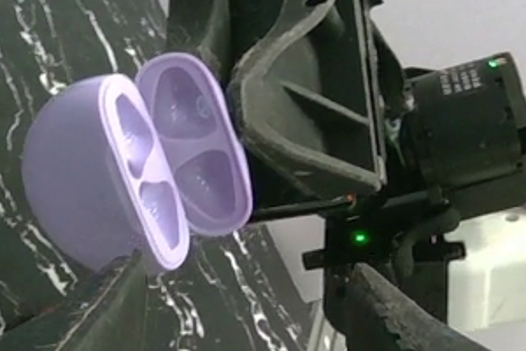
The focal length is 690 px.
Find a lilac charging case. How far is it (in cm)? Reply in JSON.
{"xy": [132, 167], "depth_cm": 15.7}
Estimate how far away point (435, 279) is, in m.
0.343
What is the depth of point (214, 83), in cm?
16.5
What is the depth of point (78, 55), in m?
0.478
